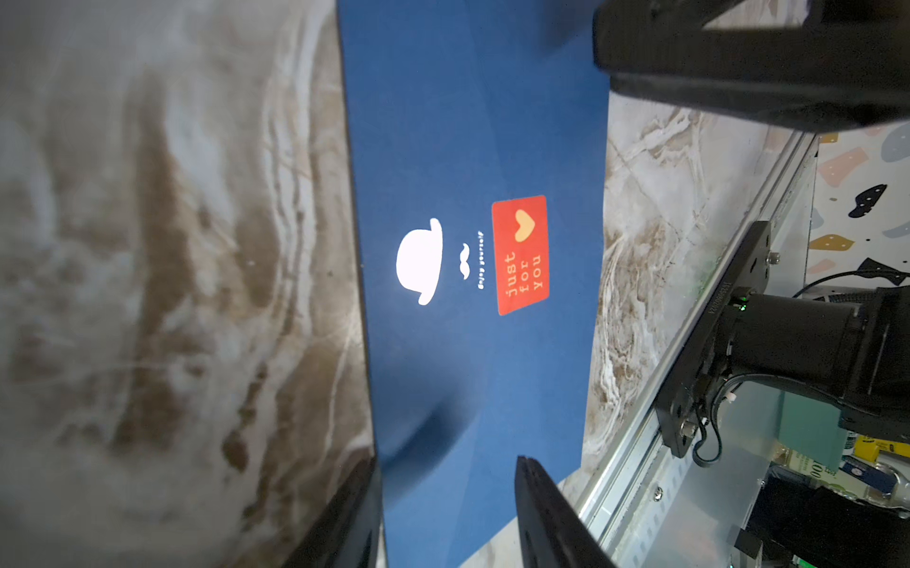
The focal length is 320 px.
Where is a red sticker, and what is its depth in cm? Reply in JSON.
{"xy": [519, 216], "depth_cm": 11.1}
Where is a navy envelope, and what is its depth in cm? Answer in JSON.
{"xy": [475, 87], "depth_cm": 9.3}
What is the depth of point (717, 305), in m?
0.234
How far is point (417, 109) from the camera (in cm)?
8.4
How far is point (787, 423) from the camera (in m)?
0.535
